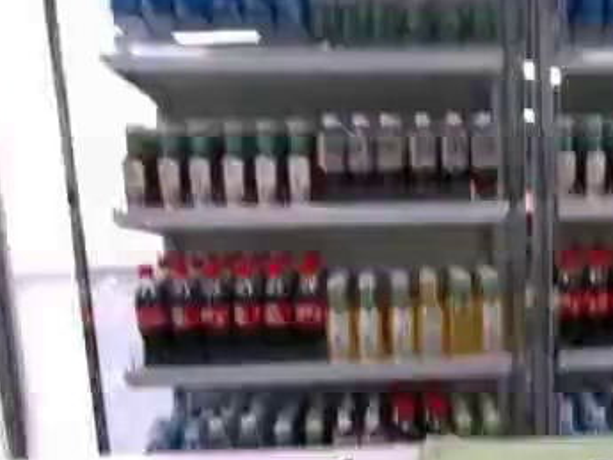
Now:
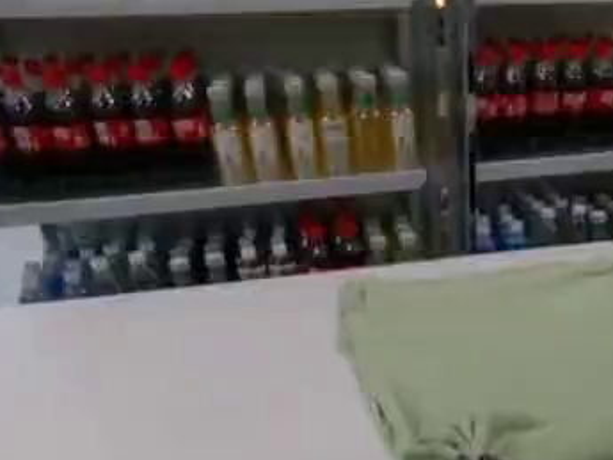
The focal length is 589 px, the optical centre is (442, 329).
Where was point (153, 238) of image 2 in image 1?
[265, 405]
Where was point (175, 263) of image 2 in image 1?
[279, 428]
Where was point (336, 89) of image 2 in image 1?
[435, 284]
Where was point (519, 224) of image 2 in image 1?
[602, 411]
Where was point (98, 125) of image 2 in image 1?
[237, 308]
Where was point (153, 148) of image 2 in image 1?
[278, 329]
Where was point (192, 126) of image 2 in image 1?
[311, 312]
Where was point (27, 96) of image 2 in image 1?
[188, 284]
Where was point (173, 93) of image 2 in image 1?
[300, 284]
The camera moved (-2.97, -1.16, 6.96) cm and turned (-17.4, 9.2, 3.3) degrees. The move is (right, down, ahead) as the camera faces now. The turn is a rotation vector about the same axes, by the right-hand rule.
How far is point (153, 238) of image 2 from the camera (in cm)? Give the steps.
Match in image 1: (265, 405)
Lens distortion: small
Without the rotation = (265, 405) rotated by (17.4, -9.2, -3.3) degrees = (154, 237)
Parallax in x = 154 − 153 = 1 px, too small to triangulate
Estimated depth ≈ 137.1 cm
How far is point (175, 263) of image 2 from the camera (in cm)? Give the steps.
Match in image 1: (279, 428)
Lens distortion: small
Without the rotation = (279, 428) rotated by (17.4, -9.2, -3.3) degrees = (174, 261)
Parallax in y = 261 − 263 = -2 px, too small to triangulate
Estimated depth ≈ 125.7 cm
